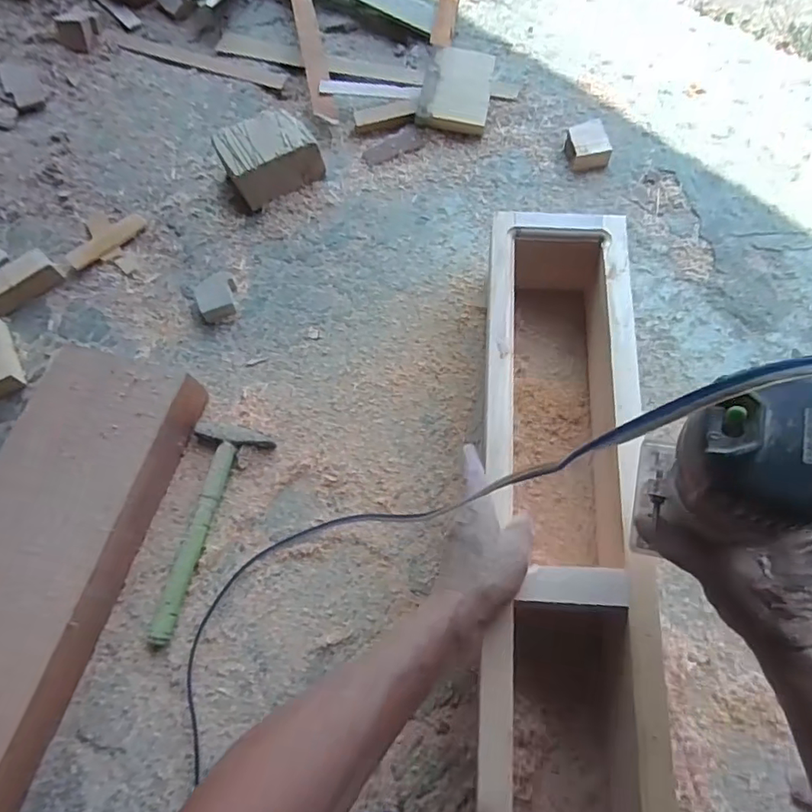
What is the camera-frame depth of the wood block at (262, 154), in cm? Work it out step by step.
Opposite edges: (227, 176), (313, 134)
True span parallel to the image plane ≈ 13.4 cm
Span in pixels = sqrt((313 - 227)^2 + (176 - 134)^2) = 96 px
Focal length ≈ 550 px
Distance from the camera = focal length * true span / span in pixels = 550 * 13.4 / 96 = 76.8 cm
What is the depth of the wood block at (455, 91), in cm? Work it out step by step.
Opposite edges: (466, 49), (449, 132)
True span parallel to the image plane ≈ 12.3 cm
Span in pixels = sqrt((466 - 449)^2 + (132 - 49)^2) = 85 px
Distance from the camera = focal length * true span / span in pixels = 550 * 12.3 / 85 = 79.6 cm
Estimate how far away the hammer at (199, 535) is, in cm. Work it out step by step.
Opposite edges: (263, 434), (149, 646)
True span parallel to the image plane ≈ 26.0 cm
Span in pixels = sqrt((263 - 149)^2 + (646 - 434)^2) = 241 px
Distance from the camera = focal length * true span / span in pixels = 550 * 26.0 / 241 = 59.3 cm
